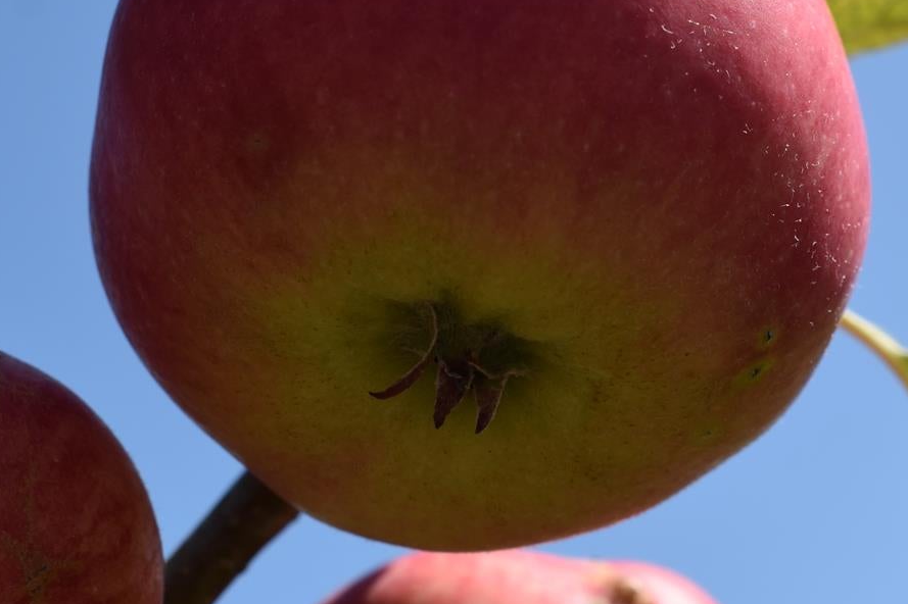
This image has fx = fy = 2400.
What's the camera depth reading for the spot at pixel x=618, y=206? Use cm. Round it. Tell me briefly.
The spot at pixel x=618, y=206 sits about 21 cm away.
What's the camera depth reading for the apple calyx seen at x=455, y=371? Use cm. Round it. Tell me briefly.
The apple calyx seen at x=455, y=371 sits about 22 cm away.
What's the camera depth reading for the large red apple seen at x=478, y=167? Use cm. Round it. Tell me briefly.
The large red apple seen at x=478, y=167 sits about 20 cm away.
